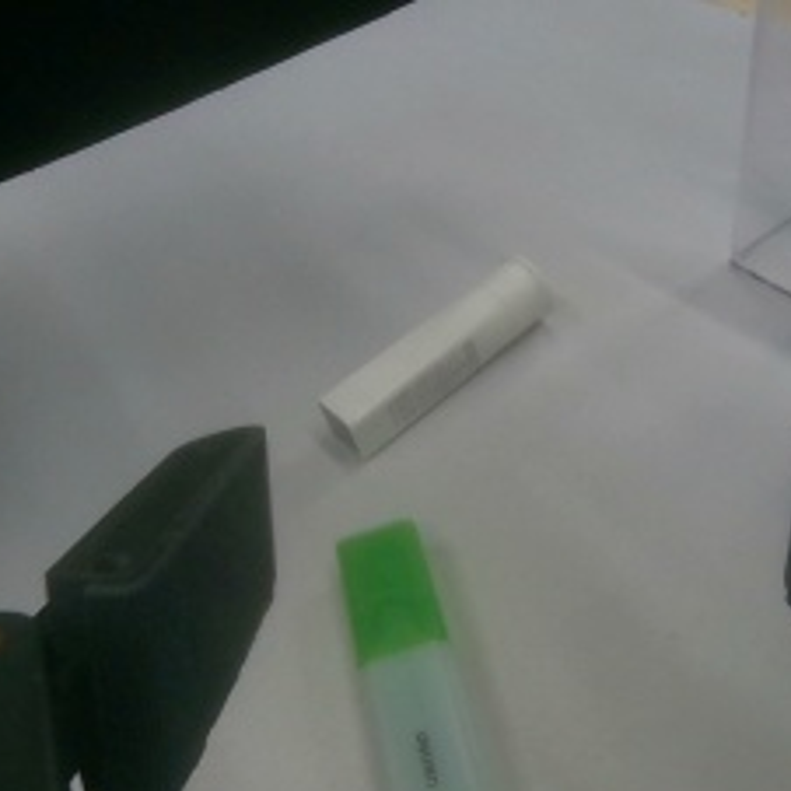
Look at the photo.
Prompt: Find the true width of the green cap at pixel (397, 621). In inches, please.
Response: 0.9 inches or so.

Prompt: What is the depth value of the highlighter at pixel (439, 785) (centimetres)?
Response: Looks like 16.7 centimetres.

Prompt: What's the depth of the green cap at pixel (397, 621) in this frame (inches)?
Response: The camera is 7.7 inches from the green cap at pixel (397, 621).

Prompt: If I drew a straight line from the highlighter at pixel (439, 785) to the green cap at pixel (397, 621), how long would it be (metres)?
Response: Best guess: 0.042 metres.

